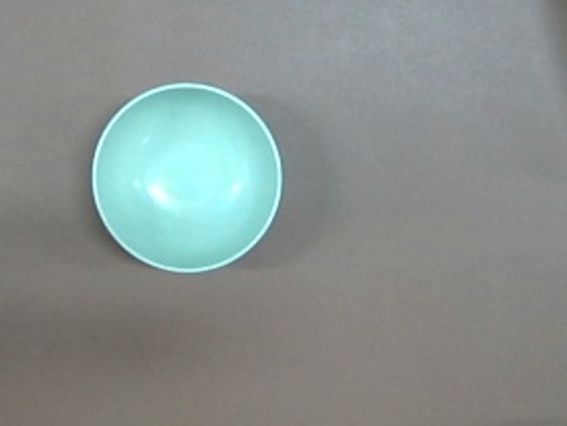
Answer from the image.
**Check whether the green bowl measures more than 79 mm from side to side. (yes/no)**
Yes.

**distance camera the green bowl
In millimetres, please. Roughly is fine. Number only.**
603

